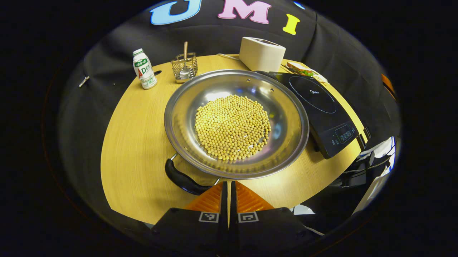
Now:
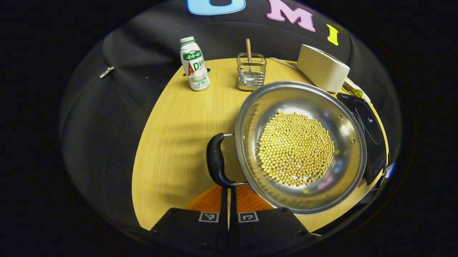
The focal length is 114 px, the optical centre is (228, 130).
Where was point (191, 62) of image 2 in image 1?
[139, 68]
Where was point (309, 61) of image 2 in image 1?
[246, 50]
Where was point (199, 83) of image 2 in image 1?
[147, 83]
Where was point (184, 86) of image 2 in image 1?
[139, 87]
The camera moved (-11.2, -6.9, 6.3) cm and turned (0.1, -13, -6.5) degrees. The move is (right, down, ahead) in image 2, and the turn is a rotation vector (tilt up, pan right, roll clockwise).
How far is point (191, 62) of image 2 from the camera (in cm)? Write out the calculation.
Match in image 1: (139, 68)
Lens distortion: too large to triangulate
Depth ≈ 23.4 cm
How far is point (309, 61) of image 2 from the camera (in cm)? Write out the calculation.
Match in image 1: (246, 50)
Lens distortion: too large to triangulate
Depth ≈ 28.1 cm
